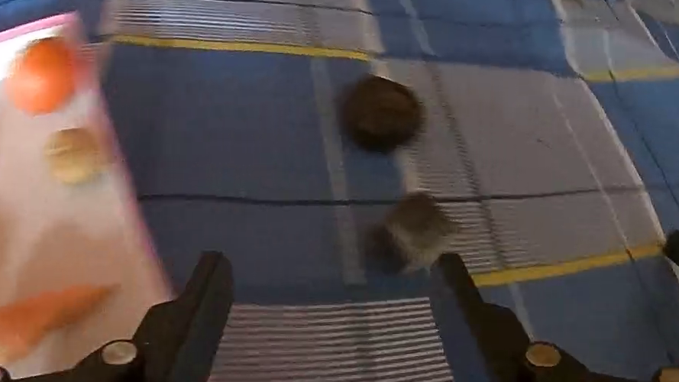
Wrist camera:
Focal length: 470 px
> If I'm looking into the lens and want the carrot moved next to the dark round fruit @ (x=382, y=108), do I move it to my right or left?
left
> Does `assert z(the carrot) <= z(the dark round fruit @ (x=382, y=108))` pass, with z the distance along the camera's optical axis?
yes
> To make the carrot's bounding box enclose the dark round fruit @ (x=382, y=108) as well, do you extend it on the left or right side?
right
